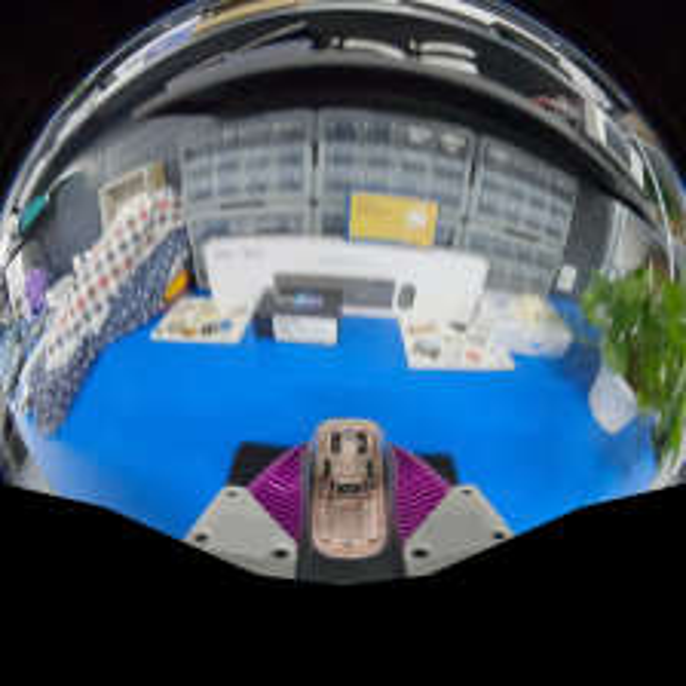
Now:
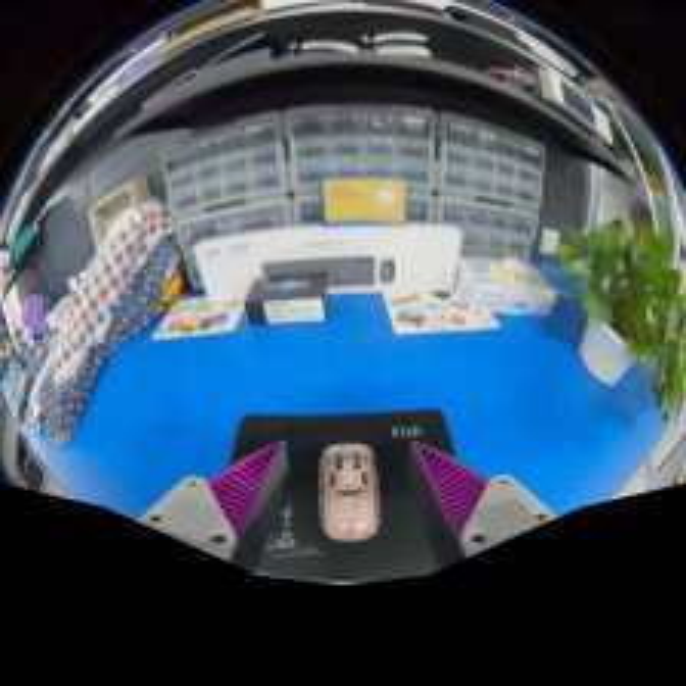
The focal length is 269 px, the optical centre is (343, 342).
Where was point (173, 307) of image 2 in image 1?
[175, 306]
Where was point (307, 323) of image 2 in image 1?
[318, 344]
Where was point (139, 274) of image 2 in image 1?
[143, 266]
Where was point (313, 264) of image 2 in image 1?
[330, 281]
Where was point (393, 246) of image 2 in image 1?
[416, 271]
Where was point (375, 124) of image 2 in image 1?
[411, 138]
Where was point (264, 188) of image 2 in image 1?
[286, 191]
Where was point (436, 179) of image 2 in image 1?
[467, 204]
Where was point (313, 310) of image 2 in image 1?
[326, 332]
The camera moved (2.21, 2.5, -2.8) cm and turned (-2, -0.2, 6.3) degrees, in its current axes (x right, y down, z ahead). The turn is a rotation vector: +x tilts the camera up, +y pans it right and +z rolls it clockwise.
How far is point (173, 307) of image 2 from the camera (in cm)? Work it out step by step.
Same point in image 1: (175, 306)
Lens distortion: too large to triangulate
Estimated depth ≈ 56.0 cm
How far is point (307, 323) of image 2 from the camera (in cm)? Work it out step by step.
Same point in image 1: (318, 344)
Lens distortion: small
With the camera's turn undone = (318, 344) rotated by (2, 0.2, -6.3) degrees = (319, 337)
Parallax in y = 337 - 323 = 14 px
Pixels from centre = 337 - 342 = -5 px
Depth = (focal length · move down - pixels from centre · move ahead) / parallax = (269 · 2.5 - (-5) · (-2.8)) / 14 = (672.5 - 14) / 14 = 658.5 / 14 = 47.0 cm
